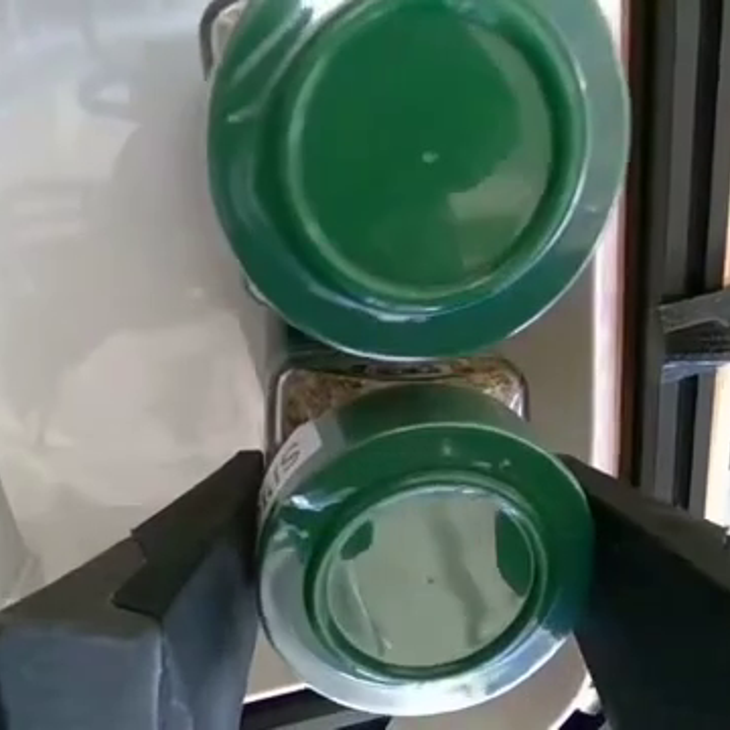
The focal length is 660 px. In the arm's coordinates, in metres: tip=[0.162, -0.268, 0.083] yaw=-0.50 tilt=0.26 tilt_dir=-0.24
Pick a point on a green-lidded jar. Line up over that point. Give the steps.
Green-lidded jar: pixel (422, 552)
Spot straight below the gripper: (412, 480)
Offset right in the image ~ -0.008 m
Offset up in the image ~ 0.004 m
Image right, in the arm's axes = (cos(yaw), sin(yaw)) = (cos(-0.50), sin(-0.50)) = (0.878, -0.479)
Image up, in the arm's axes = (-sin(yaw), cos(yaw)) = (0.479, 0.878)
Move = offset right * image right + offset up * image up = -0.008 * (0.878, -0.479) + 0.004 * (0.479, 0.878) = (-0.005, 0.007) m
Goal = tip + move = (0.162, -0.268) + (-0.005, 0.007) = (0.157, -0.261) m
Length of the move = sqrt((-0.005)**2 + 0.007**2) = 0.009 m
Lined up before moving (within 0.02 m)? 0.009 < 0.02, so yes
